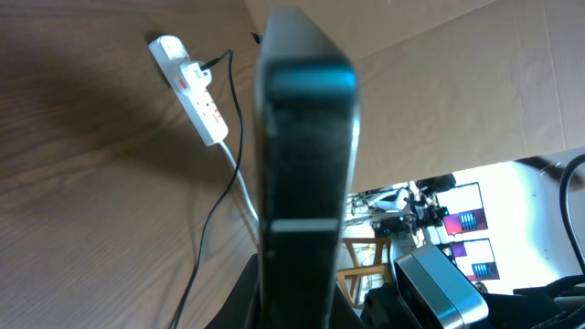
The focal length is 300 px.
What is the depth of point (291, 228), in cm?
5.6
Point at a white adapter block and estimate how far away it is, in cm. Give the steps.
Pixel: (189, 80)
Endpoints: (165, 35), (224, 136)
Size in the image = √((224 − 165)² + (136 − 35)²) = 117 px
Actual size ≈ 20.3 cm
Distance = focal length × actual size ÷ size in the image = 300 × 20.3 ÷ 117 = 52.1 cm
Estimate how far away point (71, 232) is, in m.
0.344
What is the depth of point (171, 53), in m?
0.511
